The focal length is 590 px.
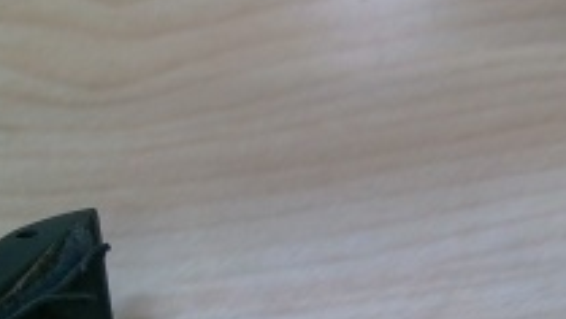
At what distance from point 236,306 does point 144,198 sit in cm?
2.9

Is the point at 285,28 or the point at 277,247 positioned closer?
the point at 277,247

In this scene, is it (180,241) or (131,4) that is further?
(131,4)

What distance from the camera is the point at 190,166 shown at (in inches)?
4.80

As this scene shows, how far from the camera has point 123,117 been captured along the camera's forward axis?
129mm

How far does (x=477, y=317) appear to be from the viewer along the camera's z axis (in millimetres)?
102

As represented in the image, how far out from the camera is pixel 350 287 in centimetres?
10.6

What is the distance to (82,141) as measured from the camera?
0.126 metres

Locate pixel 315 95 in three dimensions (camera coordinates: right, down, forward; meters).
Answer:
(0.007, -0.014, 0.131)

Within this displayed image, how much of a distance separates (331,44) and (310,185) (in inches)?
1.50

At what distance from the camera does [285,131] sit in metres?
0.126

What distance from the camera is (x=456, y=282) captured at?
0.106 meters

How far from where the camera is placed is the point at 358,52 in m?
0.138

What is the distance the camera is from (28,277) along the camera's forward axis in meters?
0.070

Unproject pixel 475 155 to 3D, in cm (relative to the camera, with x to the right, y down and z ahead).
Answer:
(4.1, -0.1, 12.2)

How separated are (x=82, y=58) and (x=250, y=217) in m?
0.056

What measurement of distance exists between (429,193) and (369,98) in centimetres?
2.6

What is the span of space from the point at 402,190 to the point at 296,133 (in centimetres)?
2.5

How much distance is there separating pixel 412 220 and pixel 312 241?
20mm

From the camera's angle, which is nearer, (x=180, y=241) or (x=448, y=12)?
(x=180, y=241)

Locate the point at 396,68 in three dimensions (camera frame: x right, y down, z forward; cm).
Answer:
(2.6, -2.0, 13.5)
